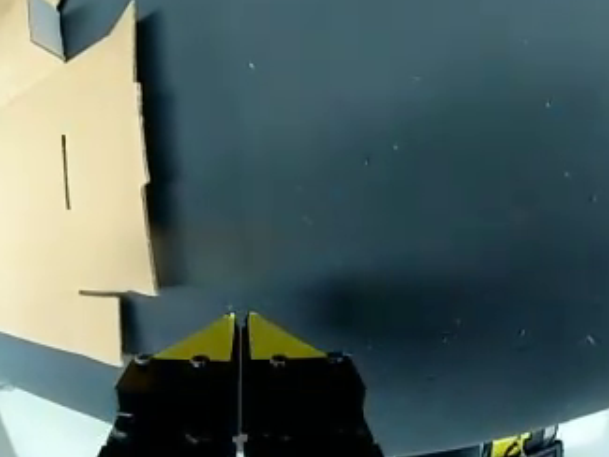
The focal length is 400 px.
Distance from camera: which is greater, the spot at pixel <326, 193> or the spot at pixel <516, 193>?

The spot at pixel <326, 193>

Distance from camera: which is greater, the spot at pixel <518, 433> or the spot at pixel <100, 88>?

The spot at pixel <100, 88>

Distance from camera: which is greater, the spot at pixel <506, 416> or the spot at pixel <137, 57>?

The spot at pixel <137, 57>

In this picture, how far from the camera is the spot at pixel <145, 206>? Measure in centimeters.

15.9 cm

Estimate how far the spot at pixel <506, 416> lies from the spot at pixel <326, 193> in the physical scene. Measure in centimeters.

11.6 cm

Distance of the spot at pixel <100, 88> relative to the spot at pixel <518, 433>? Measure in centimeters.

25.8 cm

